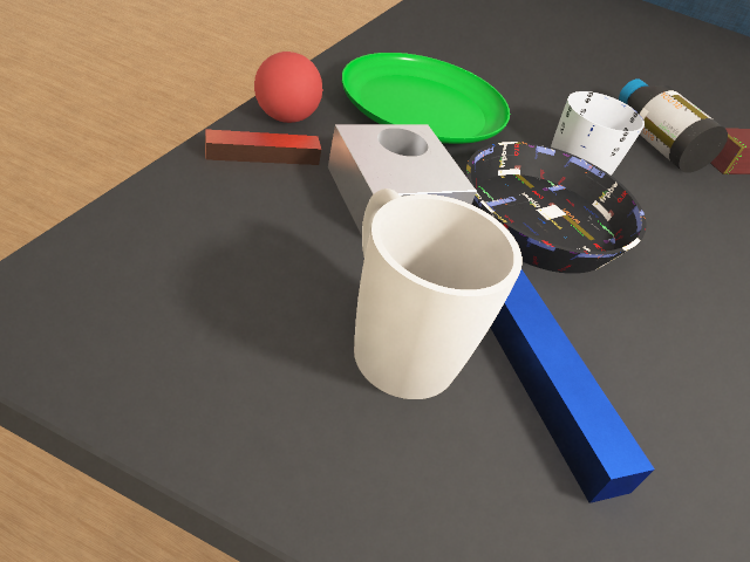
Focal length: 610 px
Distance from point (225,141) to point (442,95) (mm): 251 mm
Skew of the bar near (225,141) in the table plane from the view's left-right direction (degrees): 13 deg
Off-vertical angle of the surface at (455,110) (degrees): 90 deg
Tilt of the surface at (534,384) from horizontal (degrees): 90 deg
